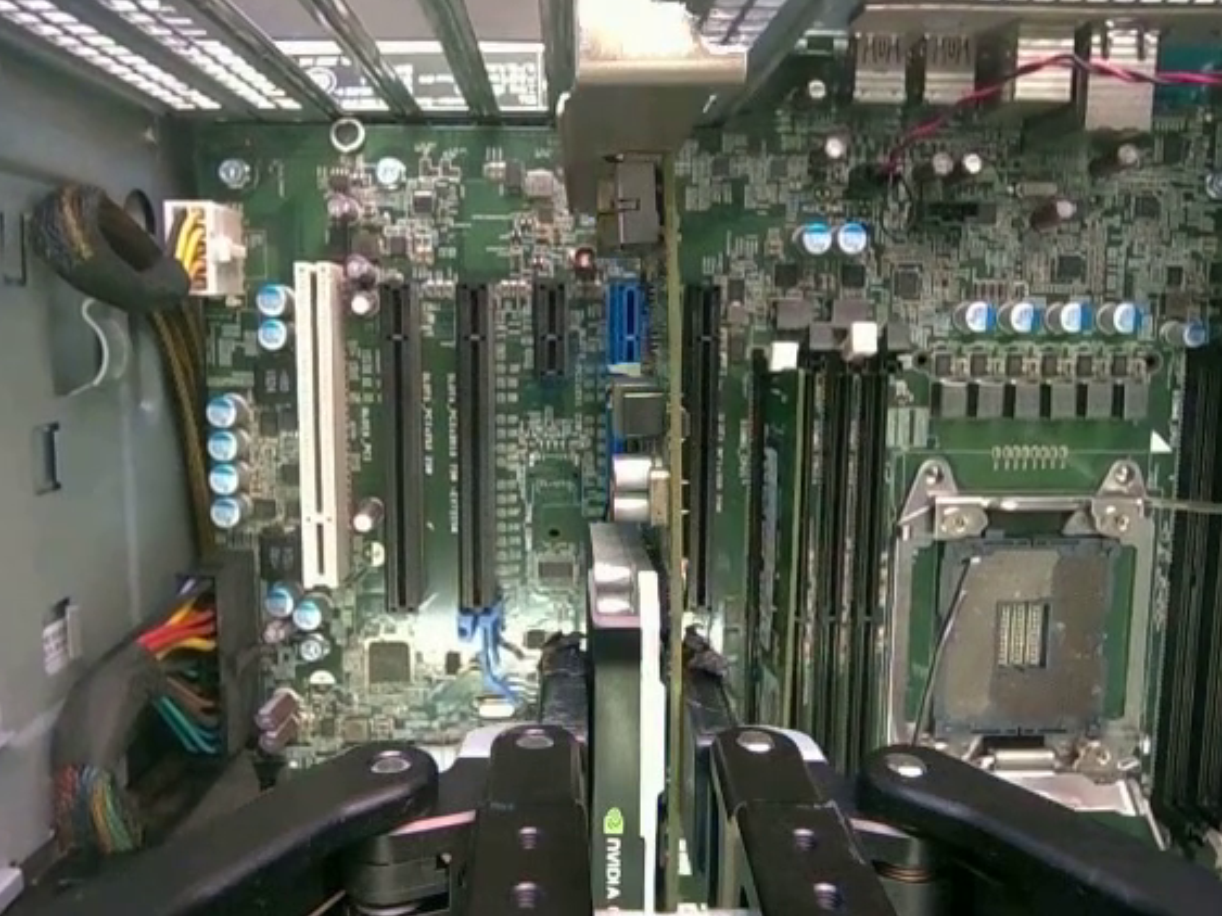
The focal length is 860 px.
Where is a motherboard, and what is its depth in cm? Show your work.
Pixel: (943, 333)
Opposite edges: (213, 425), (1176, 435)
Apparent span = √((1176 - 213)² + (435 - 425)²) = 963 px
Real span ≈ 26.9 cm
Depth = focal length × real span / apparent span = 860 × 26.9 / 963 = 24.0 cm
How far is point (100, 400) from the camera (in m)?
0.197
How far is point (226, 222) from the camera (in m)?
0.218
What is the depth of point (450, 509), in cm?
23.9
